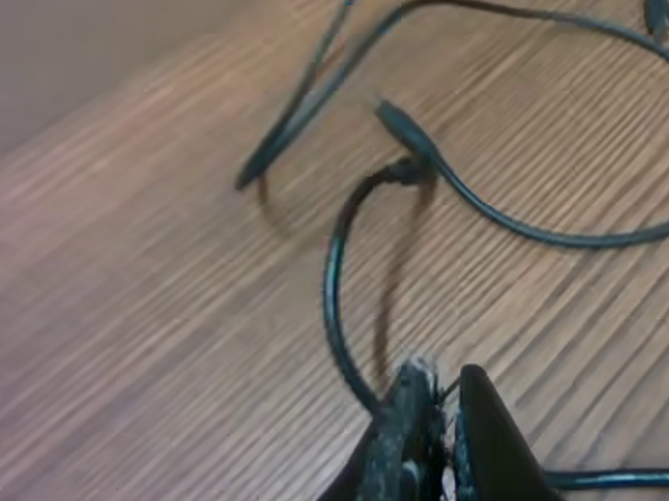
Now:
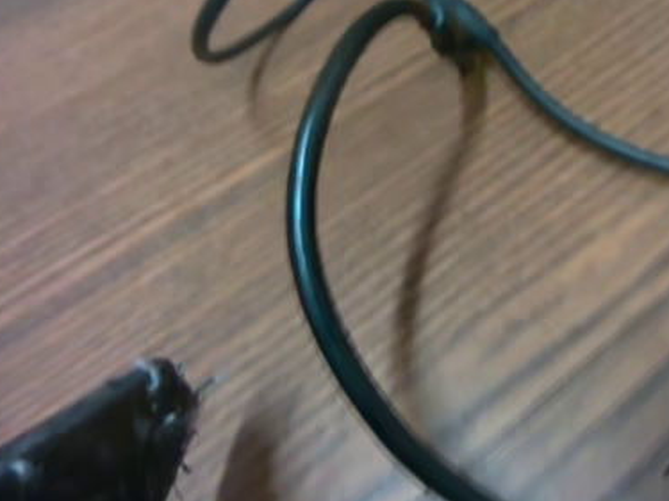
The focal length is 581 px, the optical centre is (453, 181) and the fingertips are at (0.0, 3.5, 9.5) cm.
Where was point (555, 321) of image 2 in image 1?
[492, 342]
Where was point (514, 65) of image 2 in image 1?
[450, 168]
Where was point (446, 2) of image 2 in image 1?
[400, 128]
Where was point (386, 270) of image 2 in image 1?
[372, 315]
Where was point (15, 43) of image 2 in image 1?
[48, 159]
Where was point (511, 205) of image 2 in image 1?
[458, 269]
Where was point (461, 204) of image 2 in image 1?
[427, 270]
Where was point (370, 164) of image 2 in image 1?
[362, 247]
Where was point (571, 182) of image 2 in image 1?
[494, 251]
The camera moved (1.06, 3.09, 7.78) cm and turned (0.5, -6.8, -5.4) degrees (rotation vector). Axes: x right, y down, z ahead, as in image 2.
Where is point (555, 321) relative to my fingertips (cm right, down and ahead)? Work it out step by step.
Match in image 1: (492, 342)
Lens distortion: small
With the camera's turn undone = (492, 342) rotated by (-0.5, 6.8, 5.4) degrees = (546, 356)
Parallax in y = 356 - 321 = 35 px
Pixels from centre = 356 - 181 = 175 px
Depth = (focal length × move down - pixels from centre × move ahead) / parallax = (581 × 3.09 - 175 × 7.78) / 35 = (1795.29 - 1361.5) / 35 = 433.79 / 35 = 12.4 cm
Right of the camera = (x - centre x) × depth / focal length = (555 - 453) × 12.4 / 581 = 2.2 cm
Down from the camera = (y - centre y) × depth / focal length = (321 - 181) × 12.4 / 581 = 3.0 cm
Offset = (right, down, depth) - fingertips = (2.2, 3.0, 12.4) - (0.0, 3.5, 9.5) = (2.2, -0.5, 2.9) cm
Is that point where the fingertips would close? no
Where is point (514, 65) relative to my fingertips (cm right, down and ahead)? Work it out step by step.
Match in image 1: (450, 168)
Lens distortion: small
With the camera's turn undone = (450, 168) rotated by (-0.5, 6.8, 5.4) degrees = (520, 176)
Parallax in y = 176 - 65 = 111 px
Pixels from centre = 176 - 181 = -5 px
Depth = (focal length × move down - pixels from centre × move ahead) / parallax = (581 × 3.09 - (-5) × 7.78) / 111 = (1795.29 - (-38.9)) / 111 = 1834.19 / 111 = 16.5 cm
Right of the camera = (x - centre x) × depth / focal length = (514 - 453) × 16.5 / 581 = 1.7 cm
Down from the camera = (y - centre y) × depth / focal length = (65 - 181) × 16.5 / 581 = -3.3 cm
Offset = (right, down, depth) - fingertips = (1.7, -3.3, 16.5) - (0.0, 3.5, 9.5) = (1.7, -6.8, 7.0) cm
Is that point where the fingertips would close? no
